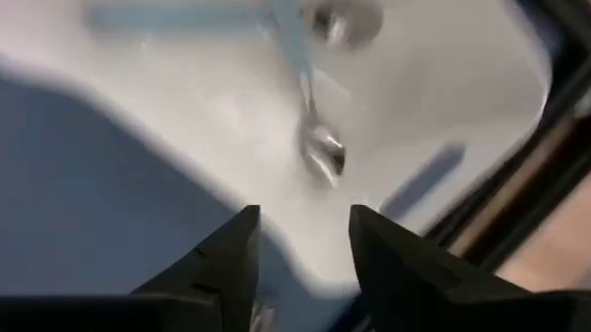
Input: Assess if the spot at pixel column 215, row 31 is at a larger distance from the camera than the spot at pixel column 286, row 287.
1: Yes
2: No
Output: 2
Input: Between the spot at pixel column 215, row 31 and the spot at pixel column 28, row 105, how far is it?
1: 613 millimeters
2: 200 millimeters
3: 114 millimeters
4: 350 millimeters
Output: 3
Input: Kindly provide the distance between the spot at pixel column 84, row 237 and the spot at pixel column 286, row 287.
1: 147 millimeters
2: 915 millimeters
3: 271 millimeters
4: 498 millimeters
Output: 1
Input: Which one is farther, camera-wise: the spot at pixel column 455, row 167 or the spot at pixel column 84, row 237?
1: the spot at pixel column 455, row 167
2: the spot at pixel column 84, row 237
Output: 2
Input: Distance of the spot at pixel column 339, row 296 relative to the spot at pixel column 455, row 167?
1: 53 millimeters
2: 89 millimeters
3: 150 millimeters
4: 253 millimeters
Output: 3
